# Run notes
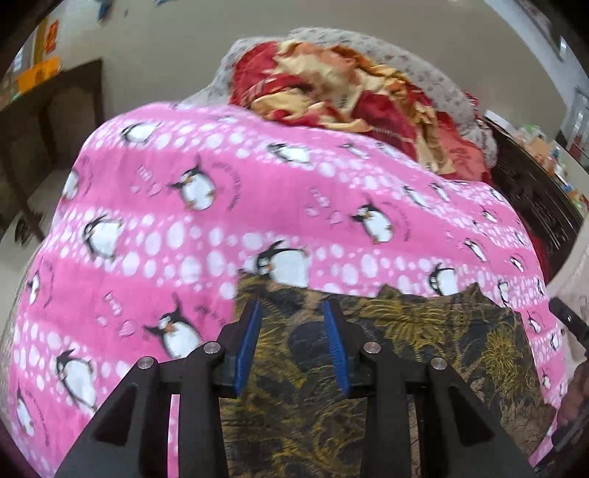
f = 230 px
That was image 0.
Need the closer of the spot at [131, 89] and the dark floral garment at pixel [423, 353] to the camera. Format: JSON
{"result": "dark floral garment at pixel [423, 353]"}
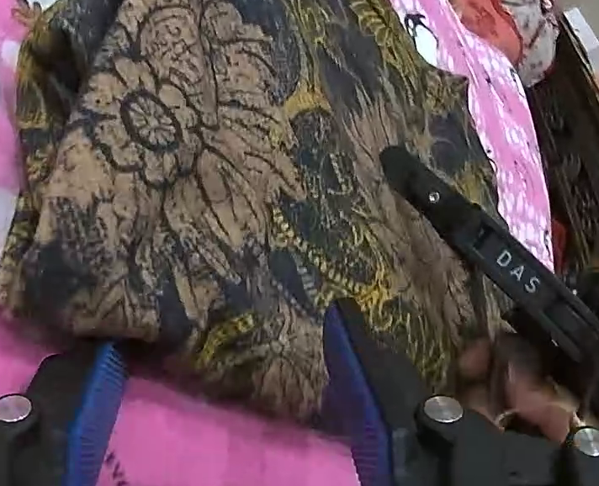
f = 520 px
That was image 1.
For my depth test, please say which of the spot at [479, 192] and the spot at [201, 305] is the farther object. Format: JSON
{"result": "spot at [479, 192]"}
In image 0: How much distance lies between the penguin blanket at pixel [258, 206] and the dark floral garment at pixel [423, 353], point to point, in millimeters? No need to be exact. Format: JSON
{"result_mm": 196}
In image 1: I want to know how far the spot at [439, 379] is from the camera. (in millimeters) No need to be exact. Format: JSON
{"result_mm": 222}
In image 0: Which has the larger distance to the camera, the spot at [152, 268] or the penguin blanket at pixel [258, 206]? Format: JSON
{"result": "penguin blanket at pixel [258, 206]"}
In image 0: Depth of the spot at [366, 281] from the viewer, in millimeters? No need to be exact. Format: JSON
{"result_mm": 196}
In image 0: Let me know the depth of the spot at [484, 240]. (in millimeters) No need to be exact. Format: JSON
{"result_mm": 267}
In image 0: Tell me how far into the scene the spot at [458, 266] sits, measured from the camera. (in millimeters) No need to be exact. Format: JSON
{"result_mm": 217}
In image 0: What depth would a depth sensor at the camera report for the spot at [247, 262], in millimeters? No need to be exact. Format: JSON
{"result_mm": 176}
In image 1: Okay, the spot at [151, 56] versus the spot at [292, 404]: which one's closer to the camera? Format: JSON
{"result": "spot at [151, 56]"}
